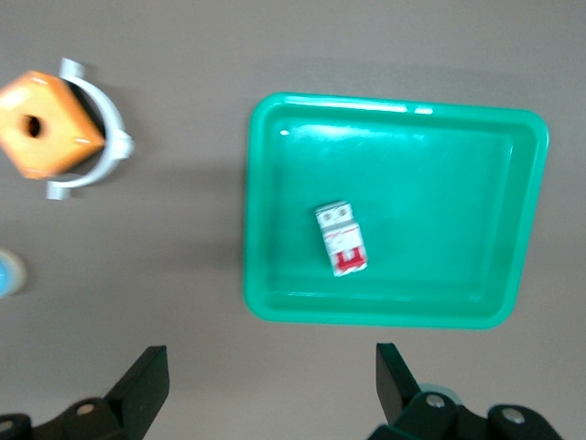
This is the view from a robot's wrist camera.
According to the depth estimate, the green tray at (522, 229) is 41.0 cm from the camera.
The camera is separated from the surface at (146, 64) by 38.6 cm.
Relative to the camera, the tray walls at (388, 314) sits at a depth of 43.6 cm.
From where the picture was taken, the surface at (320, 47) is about 38.7 cm away.
